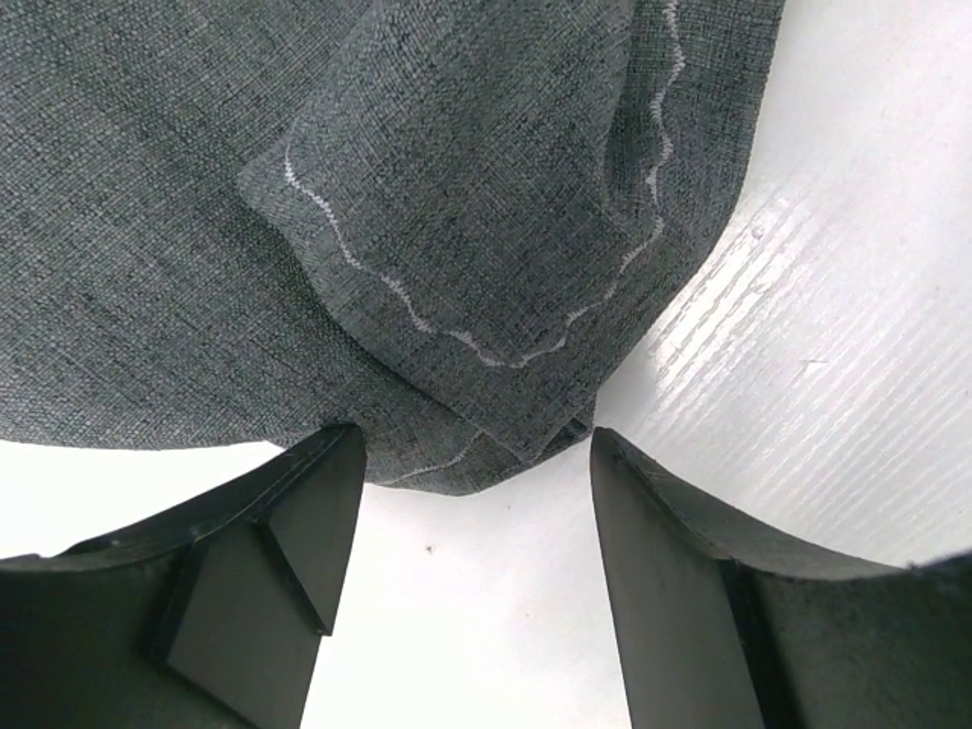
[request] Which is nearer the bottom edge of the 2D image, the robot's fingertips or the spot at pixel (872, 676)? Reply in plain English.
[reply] The spot at pixel (872, 676) is nearer the bottom of the 2D image than the robot's fingertips.
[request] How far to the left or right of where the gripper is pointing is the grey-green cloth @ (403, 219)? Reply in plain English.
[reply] Measured left/right from the fingertips, the grey-green cloth @ (403, 219) sits 1.3cm to the left.
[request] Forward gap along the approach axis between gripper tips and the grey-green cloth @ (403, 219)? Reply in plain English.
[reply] The fingertips would come level with the grey-green cloth @ (403, 219) after a forward move of 1.9cm.
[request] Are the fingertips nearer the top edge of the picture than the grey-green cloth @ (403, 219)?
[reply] No.
